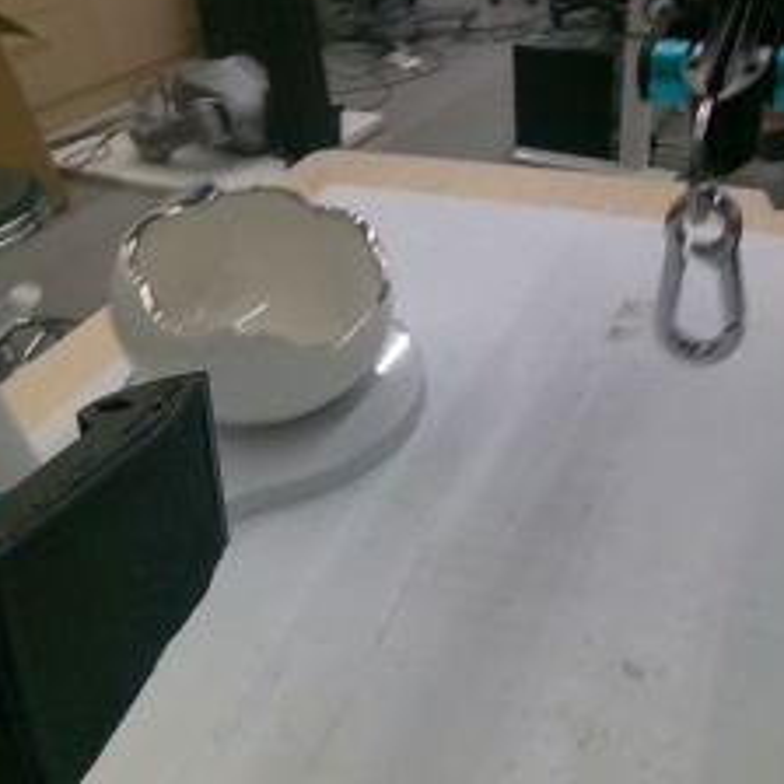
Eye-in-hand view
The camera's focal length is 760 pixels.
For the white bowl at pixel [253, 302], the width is 12.4 cm.
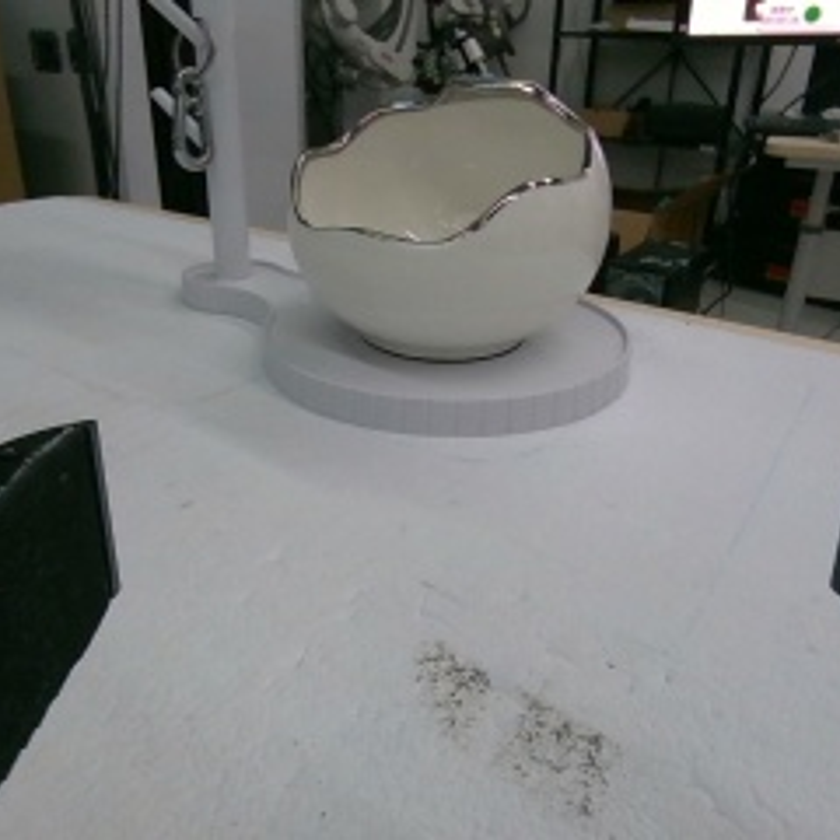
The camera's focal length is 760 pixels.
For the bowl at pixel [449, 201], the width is 12.5 cm.
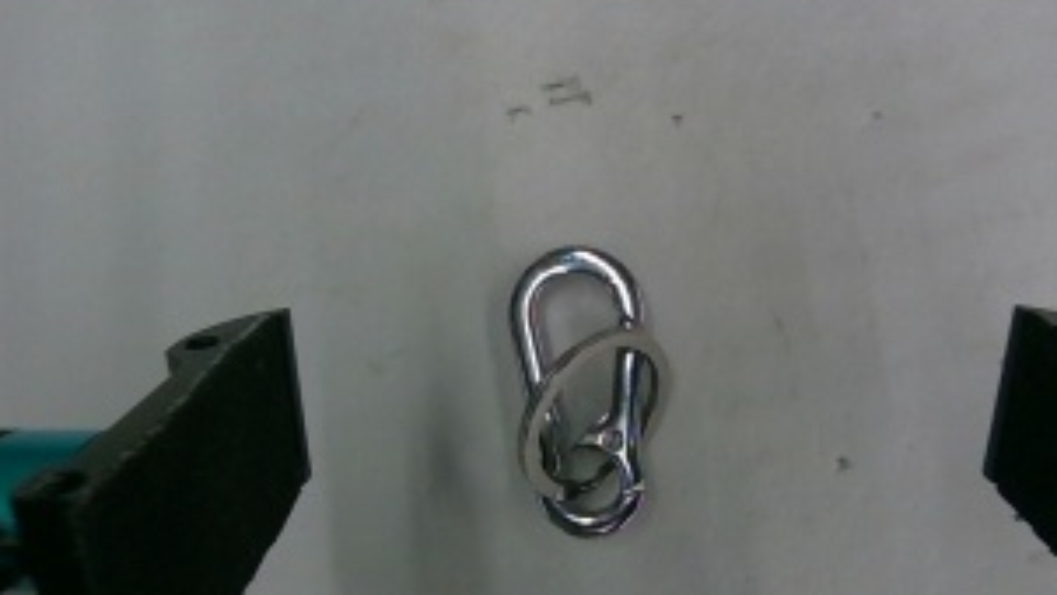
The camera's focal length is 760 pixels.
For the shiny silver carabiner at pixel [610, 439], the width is 2.4 cm.
